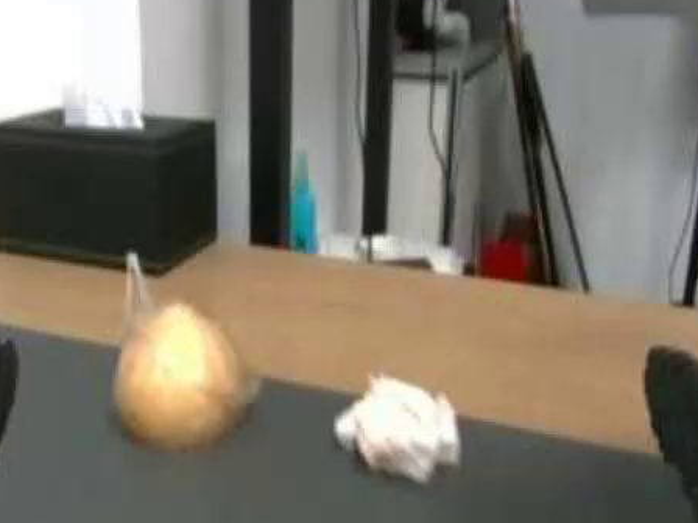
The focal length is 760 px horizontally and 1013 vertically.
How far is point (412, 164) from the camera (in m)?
1.844
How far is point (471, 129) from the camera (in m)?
2.258
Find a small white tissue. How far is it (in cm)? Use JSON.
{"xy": [398, 425], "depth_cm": 42.9}
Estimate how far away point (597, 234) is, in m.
2.880
